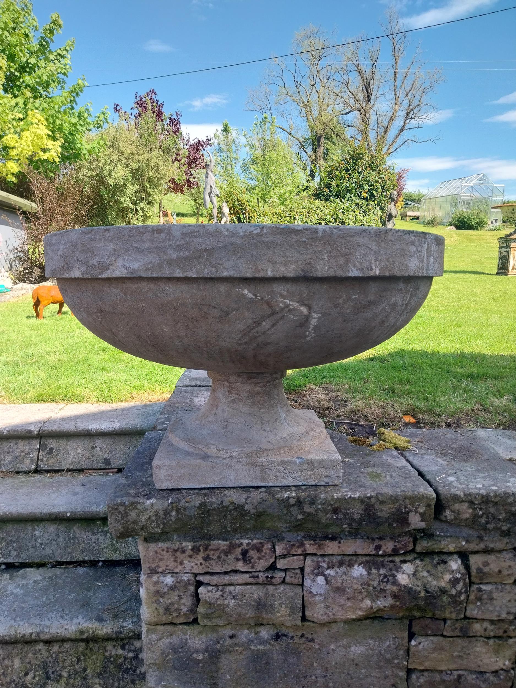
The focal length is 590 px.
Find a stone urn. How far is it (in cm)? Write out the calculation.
Pixel: (243, 326)
Edge pixels: (78, 318), (400, 329)
Span in pixels = sqrt((400 - 78)^2 + (329 - 318)^2) = 322 px
True span ≈ 69.7 cm
Depth = focal length * true span / span in pixels = 590 * 69.7 / 322 = 127.7 cm
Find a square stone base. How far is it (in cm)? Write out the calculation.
Pixel: (244, 468)
Edge pixels: (152, 470), (340, 467)
Span in pixels = sqrt((340 - 152)^2 + (470 - 467)^2) = 188 px
True span ≈ 45.0 cm
Depth = focal length * true span / span in pixels = 590 * 45.0 / 188 = 141.2 cm
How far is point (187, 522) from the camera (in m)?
1.354
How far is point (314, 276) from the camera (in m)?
1.174
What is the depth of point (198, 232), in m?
1.164
